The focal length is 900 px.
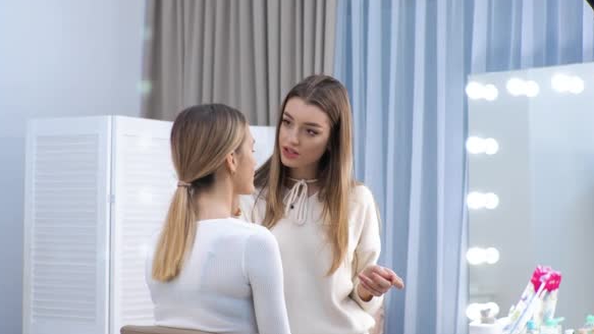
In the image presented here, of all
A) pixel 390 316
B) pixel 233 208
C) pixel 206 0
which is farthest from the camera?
pixel 206 0

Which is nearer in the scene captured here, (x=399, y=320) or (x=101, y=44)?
(x=399, y=320)

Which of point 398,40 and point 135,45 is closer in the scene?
point 398,40

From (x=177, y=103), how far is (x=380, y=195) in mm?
1025

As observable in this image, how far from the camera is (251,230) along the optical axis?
136 centimetres

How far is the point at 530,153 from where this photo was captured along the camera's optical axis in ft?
8.38

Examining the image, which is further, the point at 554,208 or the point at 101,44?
the point at 101,44

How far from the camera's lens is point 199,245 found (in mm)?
1373

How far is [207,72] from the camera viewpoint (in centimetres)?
345

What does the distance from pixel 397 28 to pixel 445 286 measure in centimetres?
85

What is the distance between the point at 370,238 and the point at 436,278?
1.10m

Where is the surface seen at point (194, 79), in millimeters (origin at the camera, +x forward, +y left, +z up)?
(3484, 399, 337)

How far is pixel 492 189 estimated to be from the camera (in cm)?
266

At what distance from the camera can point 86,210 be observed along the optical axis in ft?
9.42

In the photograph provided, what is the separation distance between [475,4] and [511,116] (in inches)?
15.2

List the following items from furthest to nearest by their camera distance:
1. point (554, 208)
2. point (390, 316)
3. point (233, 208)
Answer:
point (390, 316) > point (554, 208) > point (233, 208)

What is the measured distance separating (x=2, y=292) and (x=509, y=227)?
1776 mm

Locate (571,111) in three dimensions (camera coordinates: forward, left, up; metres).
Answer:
(2.48, -0.76, 0.15)

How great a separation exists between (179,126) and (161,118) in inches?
88.4

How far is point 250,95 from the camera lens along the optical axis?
133 inches

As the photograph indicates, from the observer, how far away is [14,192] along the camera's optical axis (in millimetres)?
3234

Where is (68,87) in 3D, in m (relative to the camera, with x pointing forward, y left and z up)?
(3.42, 0.87, 0.30)

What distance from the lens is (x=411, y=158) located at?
9.63 feet
